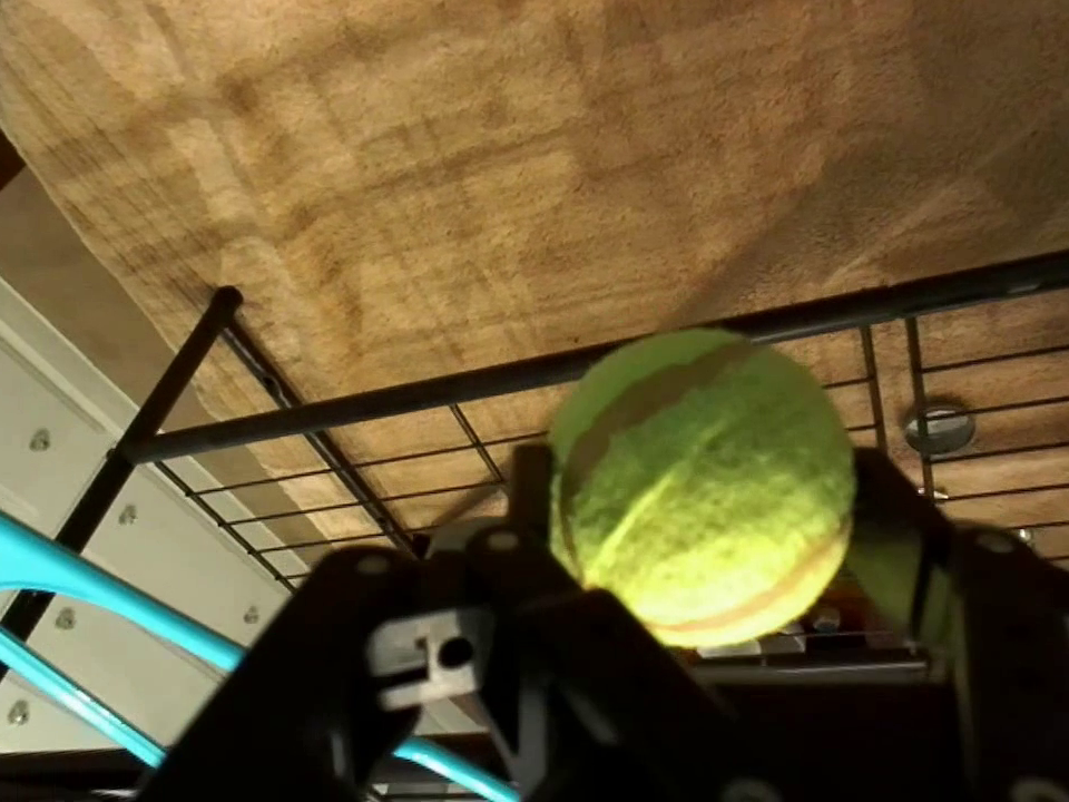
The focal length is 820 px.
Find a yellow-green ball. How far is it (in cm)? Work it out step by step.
Location: (702, 480)
Endpoints: (699, 330), (706, 645)
Span in the image = √((706 - 699)² + (645 - 330)²) = 315 px
Physical span ≈ 5.9 cm
Distance = focal length × physical span / span in the image = 820 × 5.9 / 315 = 15.4 cm
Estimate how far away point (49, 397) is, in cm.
178.0
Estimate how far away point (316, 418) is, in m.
0.41
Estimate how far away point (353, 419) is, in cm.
40.3
